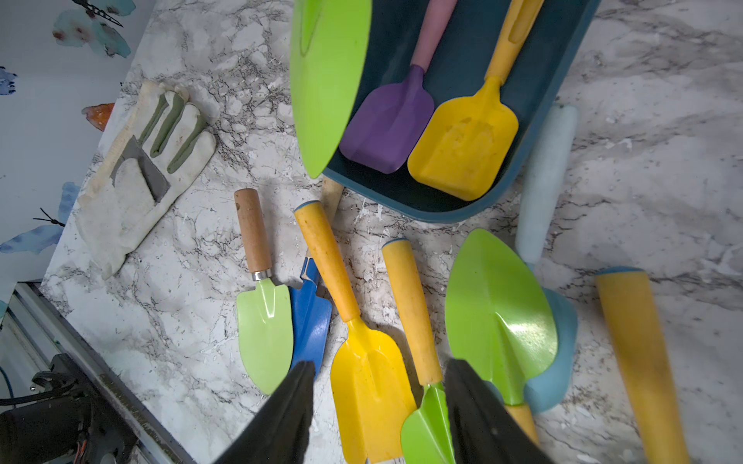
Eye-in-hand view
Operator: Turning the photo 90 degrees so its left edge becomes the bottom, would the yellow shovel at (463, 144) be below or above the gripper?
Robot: above
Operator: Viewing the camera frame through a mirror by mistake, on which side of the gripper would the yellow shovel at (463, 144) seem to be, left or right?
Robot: left
